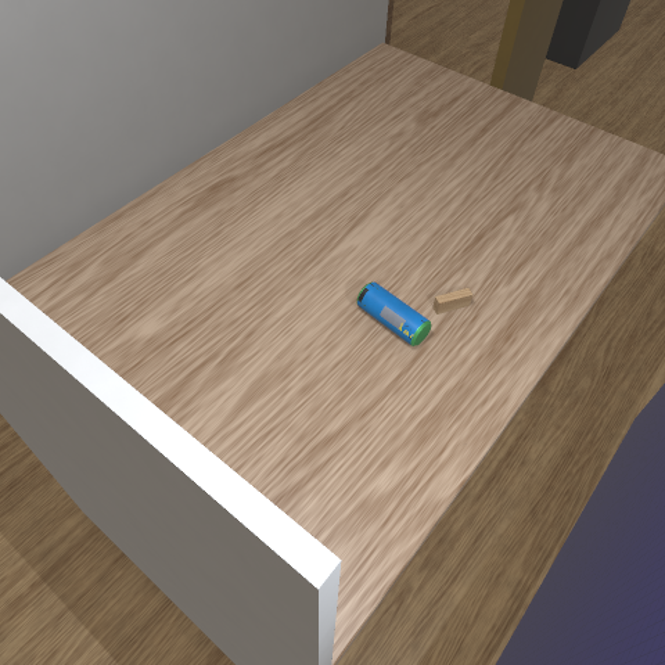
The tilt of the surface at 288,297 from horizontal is 0 deg.
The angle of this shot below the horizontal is 52 deg.
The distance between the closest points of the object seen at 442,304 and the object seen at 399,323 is 45 mm.
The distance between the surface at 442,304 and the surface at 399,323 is 101 mm.
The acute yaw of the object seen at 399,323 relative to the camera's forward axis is 47 deg.
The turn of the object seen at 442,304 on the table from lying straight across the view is 20 deg.
